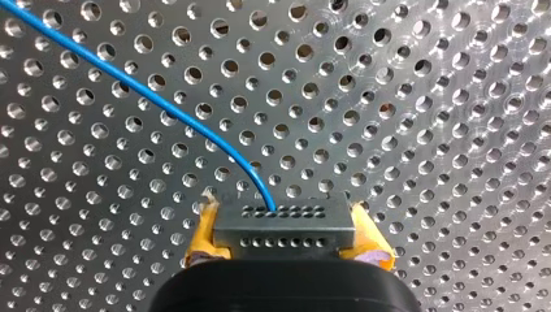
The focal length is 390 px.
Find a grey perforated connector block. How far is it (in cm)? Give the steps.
Position in the image: (304, 230)
Endpoints: (215, 227), (352, 227)
Size in the image = 352 - 215 = 137 px
Actual size ≈ 4.2 cm
Distance from the camera = focal length * actual size / size in the image = 390 * 4.2 / 137 = 12.0 cm
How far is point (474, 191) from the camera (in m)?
0.243
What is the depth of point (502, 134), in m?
0.227
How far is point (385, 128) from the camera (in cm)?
22.4
